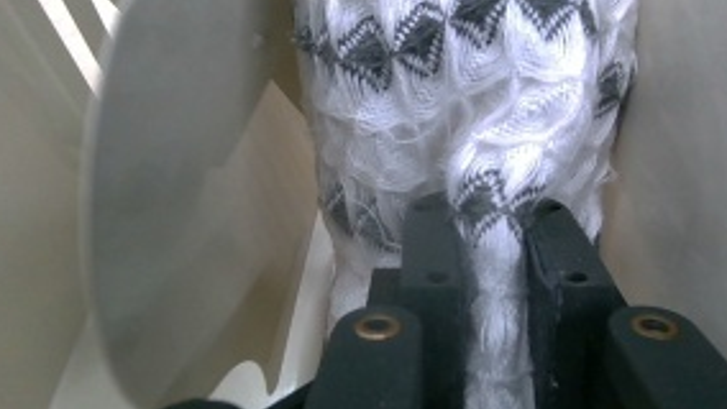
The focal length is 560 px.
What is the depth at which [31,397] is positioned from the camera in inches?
7.68

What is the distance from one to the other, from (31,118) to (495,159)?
0.151 m

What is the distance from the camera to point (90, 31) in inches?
5.99

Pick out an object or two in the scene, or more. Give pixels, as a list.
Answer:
- white sock (462,88)

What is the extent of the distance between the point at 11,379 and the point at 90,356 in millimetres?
23

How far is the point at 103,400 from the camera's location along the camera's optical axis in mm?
196

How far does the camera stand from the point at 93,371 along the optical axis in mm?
201

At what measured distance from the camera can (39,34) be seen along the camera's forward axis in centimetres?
15.6

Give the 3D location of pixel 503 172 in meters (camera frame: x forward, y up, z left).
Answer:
(0.092, 0.005, -0.024)

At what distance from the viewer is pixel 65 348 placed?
20.5 centimetres

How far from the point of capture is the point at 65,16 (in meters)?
0.160

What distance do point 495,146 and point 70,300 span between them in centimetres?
17.8

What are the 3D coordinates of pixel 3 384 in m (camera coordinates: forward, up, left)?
(0.192, -0.058, 0.114)

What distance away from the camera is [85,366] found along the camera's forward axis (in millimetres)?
202
